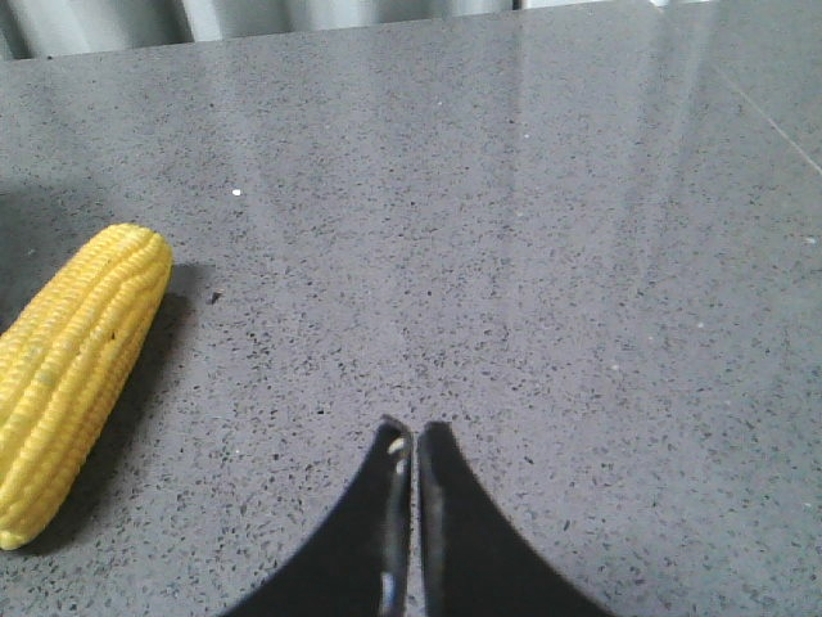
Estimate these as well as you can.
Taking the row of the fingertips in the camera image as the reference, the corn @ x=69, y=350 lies above it.
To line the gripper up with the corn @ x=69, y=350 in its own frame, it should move 0.133 m left and 0.036 m down.
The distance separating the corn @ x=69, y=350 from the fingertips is 0.187 m.
